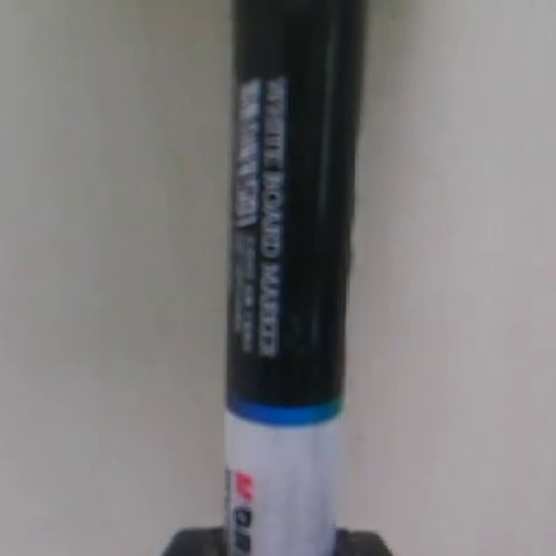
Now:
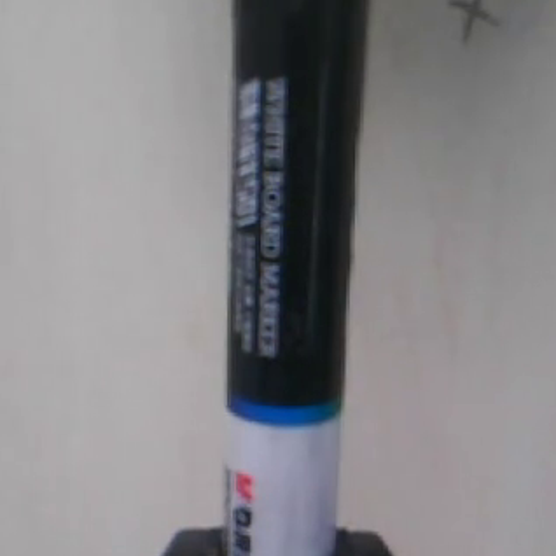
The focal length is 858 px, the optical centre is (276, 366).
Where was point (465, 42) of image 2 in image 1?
out of view
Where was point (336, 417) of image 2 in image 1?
moved
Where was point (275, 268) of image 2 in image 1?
moved
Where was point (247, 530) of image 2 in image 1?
moved
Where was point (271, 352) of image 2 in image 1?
moved
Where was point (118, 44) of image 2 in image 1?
out of view
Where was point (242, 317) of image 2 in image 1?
moved
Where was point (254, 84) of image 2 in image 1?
moved
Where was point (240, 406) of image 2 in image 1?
moved
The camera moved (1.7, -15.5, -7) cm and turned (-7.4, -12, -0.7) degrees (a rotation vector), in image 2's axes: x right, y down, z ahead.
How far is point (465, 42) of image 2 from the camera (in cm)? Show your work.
Same point in image 1: out of view, so can't triangulate
Estimated depth ≈ 14.6 cm
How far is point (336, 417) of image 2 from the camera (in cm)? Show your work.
Same point in image 1: it moved, so can't triangulate
Estimated depth ≈ 10.2 cm
